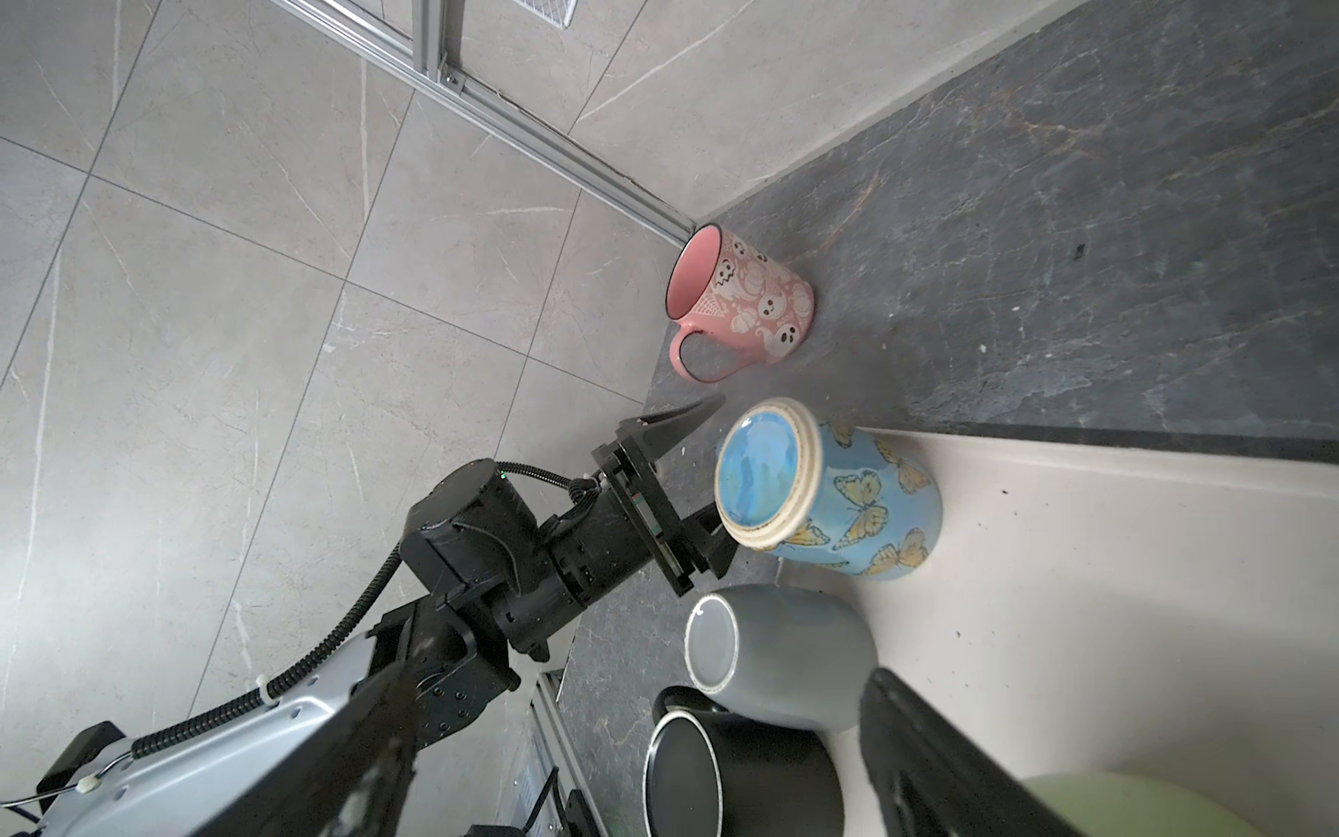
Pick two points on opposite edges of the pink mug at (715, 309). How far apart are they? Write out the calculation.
Physical span ~ 13.2 cm
Endpoints: (669, 281), (787, 355)
Apparent span = sqrt((787 - 669)**2 + (355 - 281)**2) = 139 px
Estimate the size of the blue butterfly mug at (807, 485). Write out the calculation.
Physical span ~ 13.7 cm
Endpoints: (720, 454), (938, 534)
Apparent span = sqrt((938 - 720)**2 + (534 - 454)**2) = 232 px
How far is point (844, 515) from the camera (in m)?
0.258
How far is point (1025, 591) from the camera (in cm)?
24.0
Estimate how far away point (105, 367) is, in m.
0.525
